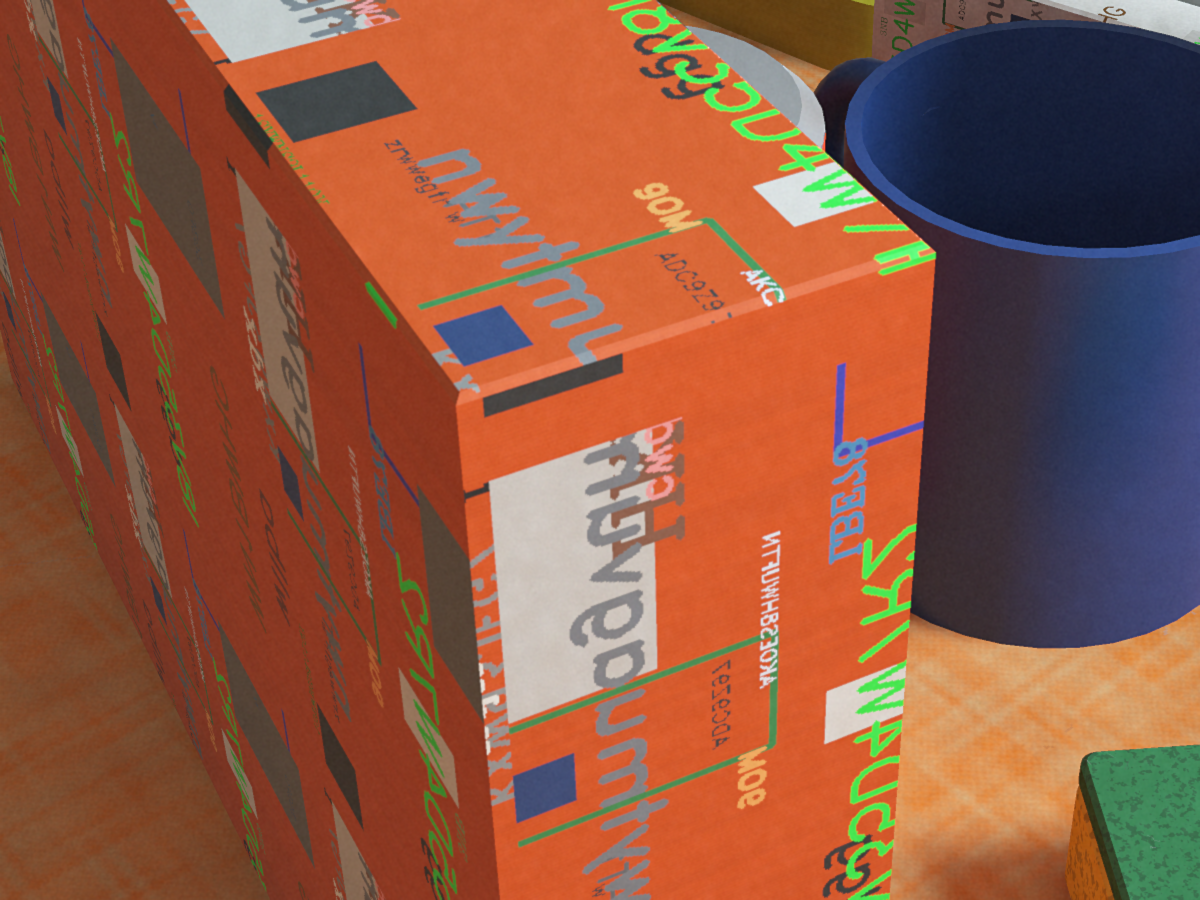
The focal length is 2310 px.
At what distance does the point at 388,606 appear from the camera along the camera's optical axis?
0.26 meters

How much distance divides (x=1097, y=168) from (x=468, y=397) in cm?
30.3

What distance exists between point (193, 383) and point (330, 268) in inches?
3.81

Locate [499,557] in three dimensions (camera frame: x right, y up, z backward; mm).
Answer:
(-10, -11, -226)

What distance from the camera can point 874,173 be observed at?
42.8cm

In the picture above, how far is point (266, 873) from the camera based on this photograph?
41.3 centimetres

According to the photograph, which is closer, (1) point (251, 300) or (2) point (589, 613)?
(2) point (589, 613)

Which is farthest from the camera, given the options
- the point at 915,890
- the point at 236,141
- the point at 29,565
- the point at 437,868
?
the point at 29,565

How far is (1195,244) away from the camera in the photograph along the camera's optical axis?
40.7 centimetres

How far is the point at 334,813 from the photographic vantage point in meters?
0.33

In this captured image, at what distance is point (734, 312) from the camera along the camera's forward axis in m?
0.22

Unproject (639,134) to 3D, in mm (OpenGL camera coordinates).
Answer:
(4, 34, -248)

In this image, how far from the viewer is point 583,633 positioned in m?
0.24

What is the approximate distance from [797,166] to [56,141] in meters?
0.17

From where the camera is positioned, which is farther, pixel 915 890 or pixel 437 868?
pixel 915 890

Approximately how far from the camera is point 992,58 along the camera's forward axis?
472mm

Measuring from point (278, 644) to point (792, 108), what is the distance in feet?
0.43
